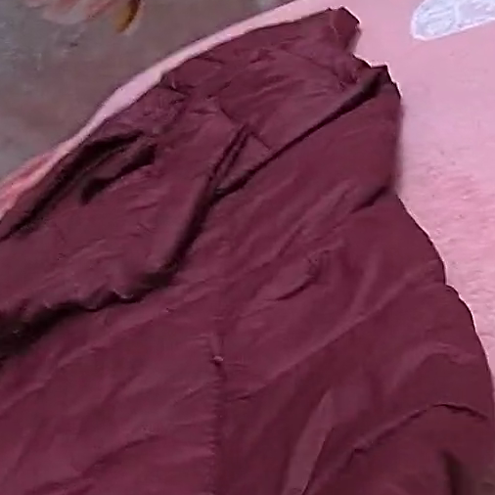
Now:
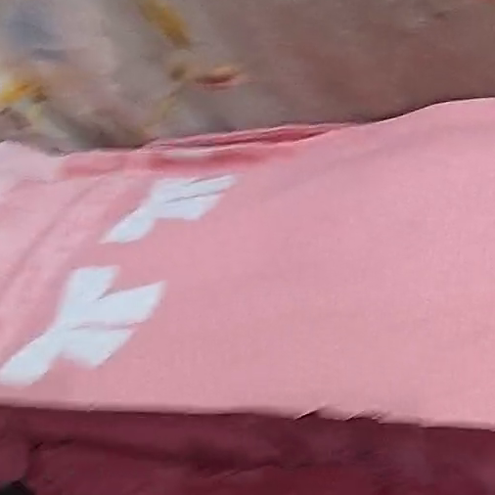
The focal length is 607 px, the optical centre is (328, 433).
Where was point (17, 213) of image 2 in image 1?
out of view
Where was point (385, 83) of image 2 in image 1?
[71, 102]
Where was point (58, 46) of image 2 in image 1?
out of view
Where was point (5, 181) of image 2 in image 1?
out of view
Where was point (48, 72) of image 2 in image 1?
out of view
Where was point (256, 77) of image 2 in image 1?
out of view
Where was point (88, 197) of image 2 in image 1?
out of view
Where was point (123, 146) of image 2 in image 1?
out of view
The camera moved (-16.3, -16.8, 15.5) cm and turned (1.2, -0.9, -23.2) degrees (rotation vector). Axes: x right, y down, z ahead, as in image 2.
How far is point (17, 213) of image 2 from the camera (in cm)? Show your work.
Match in image 1: out of view, so can't triangulate
Depth ≈ 46.4 cm
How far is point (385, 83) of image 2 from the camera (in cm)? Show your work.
Match in image 1: (71, 102)
Lens distortion: too large to triangulate
Depth ≈ 44.1 cm
